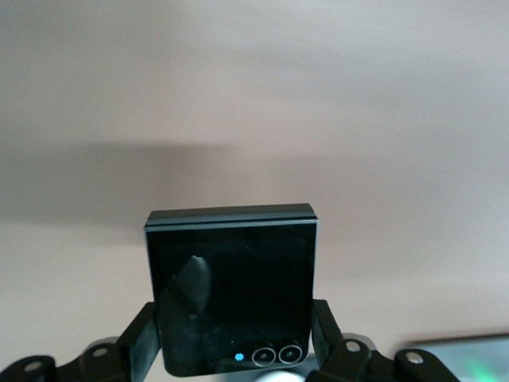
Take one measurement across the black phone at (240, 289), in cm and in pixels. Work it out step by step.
True span ≈ 7.2 cm
Edge pixels: (154, 294), (312, 285)
Apparent span = √((312 - 154)² + (294 - 285)²) = 158 px
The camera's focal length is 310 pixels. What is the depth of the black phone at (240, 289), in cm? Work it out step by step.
Depth = focal length · true span / apparent span = 310 · 7.2 / 158 = 14.1 cm
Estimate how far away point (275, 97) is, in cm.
21.7
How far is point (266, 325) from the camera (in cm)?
14.7
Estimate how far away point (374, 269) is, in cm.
33.7
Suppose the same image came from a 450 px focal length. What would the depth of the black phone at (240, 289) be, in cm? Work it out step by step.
Depth = focal length · true span / apparent span = 450 · 7.2 / 158 = 20.5 cm
